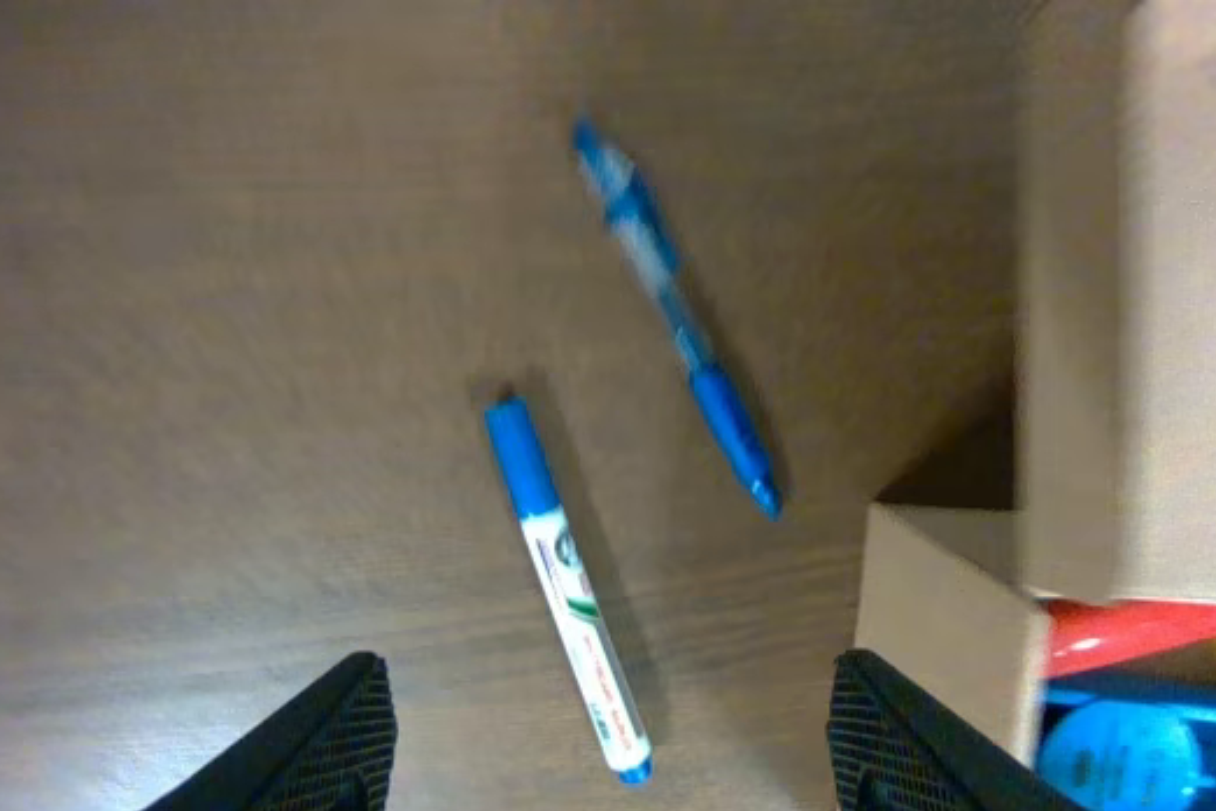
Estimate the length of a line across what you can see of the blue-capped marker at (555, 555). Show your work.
True span ≈ 14.3 cm
Endpoints: (499, 401), (639, 784)
Span in the image = sqrt((639 - 499)^2 + (784 - 401)^2) = 408 px
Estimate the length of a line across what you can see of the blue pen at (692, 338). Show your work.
True span ≈ 14.4 cm
Endpoints: (584, 122), (779, 511)
Span in the image = sqrt((779 - 584)^2 + (511 - 122)^2) = 435 px
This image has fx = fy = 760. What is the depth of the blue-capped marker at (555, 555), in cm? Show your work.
Distance = focal length * true span / span in the image = 760 * 14.3 / 408 = 26.6 cm
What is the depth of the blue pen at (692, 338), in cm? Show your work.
Distance = focal length * true span / span in the image = 760 * 14.4 / 435 = 25.2 cm
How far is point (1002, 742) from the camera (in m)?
0.171
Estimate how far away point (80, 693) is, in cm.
26.6
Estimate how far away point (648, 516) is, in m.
0.262
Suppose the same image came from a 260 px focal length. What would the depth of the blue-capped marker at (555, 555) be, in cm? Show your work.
Distance = focal length * true span / span in the image = 260 * 14.3 / 408 = 9.1 cm
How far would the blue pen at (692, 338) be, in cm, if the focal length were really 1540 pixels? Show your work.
Distance = focal length * true span / span in the image = 1540 * 14.4 / 435 = 51.0 cm
